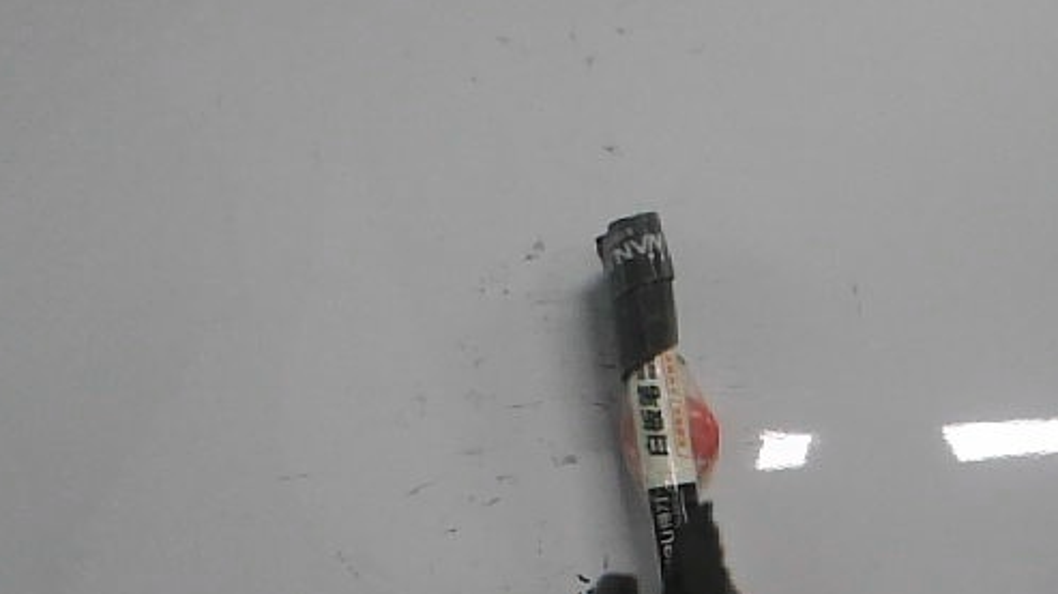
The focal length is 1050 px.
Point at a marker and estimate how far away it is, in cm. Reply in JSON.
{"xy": [670, 423], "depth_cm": 30.3}
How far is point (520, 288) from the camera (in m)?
0.336
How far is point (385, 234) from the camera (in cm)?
33.8
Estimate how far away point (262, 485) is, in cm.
33.1
